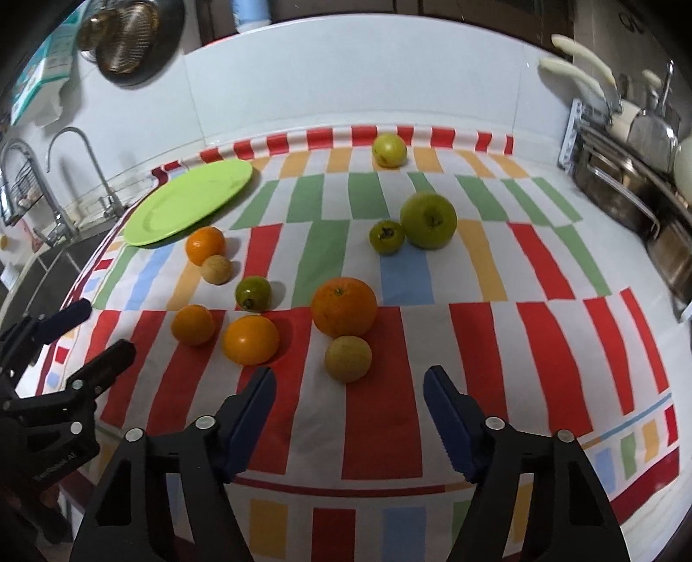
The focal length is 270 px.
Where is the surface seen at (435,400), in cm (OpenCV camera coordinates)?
(3.3, 4.0, 9.4)

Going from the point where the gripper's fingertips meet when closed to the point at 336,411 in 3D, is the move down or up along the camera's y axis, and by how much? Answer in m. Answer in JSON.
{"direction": "down", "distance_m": 0.031}

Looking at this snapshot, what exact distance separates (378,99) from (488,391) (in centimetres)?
44.6

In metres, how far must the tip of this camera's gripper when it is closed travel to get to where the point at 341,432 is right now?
0.04

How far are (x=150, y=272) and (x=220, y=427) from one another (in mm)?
262

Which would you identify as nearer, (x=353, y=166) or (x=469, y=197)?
(x=469, y=197)

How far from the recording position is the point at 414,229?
0.21 m

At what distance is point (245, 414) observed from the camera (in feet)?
0.25

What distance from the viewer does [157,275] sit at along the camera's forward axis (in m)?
0.23

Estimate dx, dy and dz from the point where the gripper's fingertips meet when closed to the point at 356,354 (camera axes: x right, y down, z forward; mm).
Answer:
(2, -4, 19)

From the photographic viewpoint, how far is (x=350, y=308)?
15.8 cm

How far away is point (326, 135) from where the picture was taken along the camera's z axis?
1.273 feet

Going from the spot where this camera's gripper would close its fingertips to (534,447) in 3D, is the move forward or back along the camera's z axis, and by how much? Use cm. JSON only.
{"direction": "back", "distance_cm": 7.2}

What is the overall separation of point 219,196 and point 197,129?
0.22m

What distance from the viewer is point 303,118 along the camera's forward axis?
382 mm

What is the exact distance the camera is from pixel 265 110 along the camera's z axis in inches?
14.33

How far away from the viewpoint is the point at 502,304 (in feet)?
0.61

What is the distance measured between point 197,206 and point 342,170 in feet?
0.69

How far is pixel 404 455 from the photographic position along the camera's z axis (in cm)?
12.8

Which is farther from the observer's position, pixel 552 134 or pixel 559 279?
pixel 552 134

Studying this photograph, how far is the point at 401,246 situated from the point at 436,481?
0.616 ft

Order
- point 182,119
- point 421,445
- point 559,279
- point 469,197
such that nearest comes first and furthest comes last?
point 421,445 < point 559,279 < point 469,197 < point 182,119

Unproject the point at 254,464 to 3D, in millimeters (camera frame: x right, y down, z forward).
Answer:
(-56, 98, 127)

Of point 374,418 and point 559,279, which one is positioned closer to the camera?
point 374,418

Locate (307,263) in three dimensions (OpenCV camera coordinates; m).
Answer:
(-0.037, -0.030, 0.226)

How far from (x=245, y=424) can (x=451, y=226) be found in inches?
8.02

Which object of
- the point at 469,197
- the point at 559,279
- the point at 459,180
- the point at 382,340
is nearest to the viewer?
the point at 382,340
